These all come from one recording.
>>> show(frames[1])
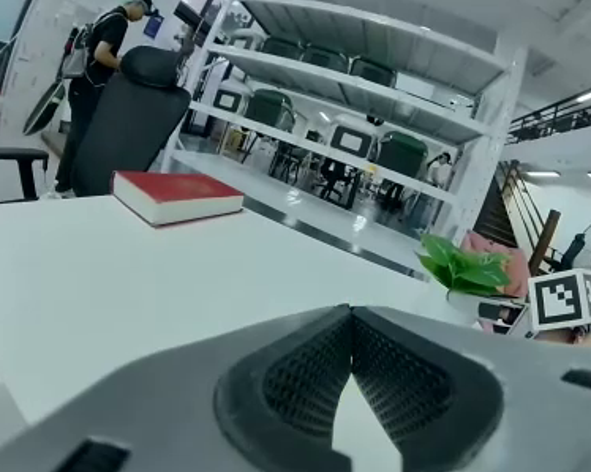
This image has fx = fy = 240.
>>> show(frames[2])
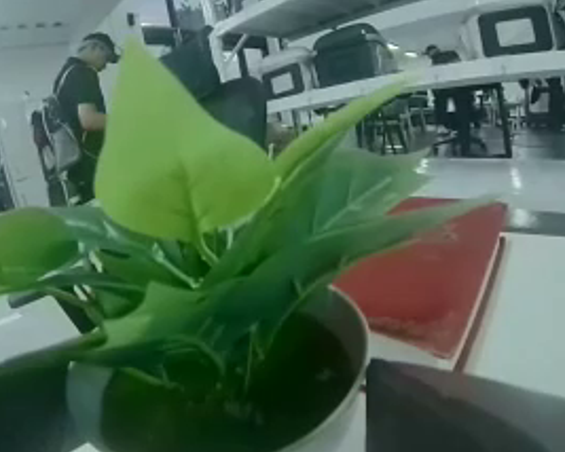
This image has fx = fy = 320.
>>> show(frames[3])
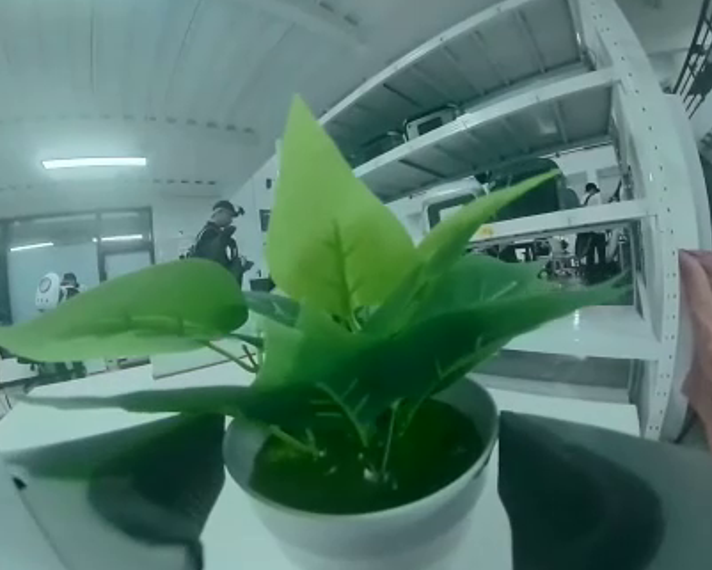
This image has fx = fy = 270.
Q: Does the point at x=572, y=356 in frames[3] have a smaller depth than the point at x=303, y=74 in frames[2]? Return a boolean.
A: True
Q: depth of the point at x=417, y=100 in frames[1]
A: 0.96 metres
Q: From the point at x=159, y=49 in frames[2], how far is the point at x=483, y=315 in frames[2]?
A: 5.59 metres
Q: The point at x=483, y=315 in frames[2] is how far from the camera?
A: 0.24 metres
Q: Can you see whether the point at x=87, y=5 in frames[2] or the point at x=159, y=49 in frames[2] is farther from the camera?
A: The point at x=159, y=49 in frames[2]
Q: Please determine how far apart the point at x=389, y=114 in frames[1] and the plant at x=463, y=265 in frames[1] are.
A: 1.44 metres
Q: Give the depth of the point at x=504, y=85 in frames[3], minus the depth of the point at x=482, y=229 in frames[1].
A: -2.44 metres
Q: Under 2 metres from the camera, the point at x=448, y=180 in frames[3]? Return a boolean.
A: True
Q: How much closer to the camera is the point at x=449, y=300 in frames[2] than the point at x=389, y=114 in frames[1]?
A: 1.20 metres
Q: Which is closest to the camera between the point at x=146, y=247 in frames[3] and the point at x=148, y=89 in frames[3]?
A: The point at x=148, y=89 in frames[3]
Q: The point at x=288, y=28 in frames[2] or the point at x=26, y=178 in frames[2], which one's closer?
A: The point at x=288, y=28 in frames[2]
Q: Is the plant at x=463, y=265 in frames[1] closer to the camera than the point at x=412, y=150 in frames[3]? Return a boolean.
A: True
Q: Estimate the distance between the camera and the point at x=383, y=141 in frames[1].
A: 1.20 metres
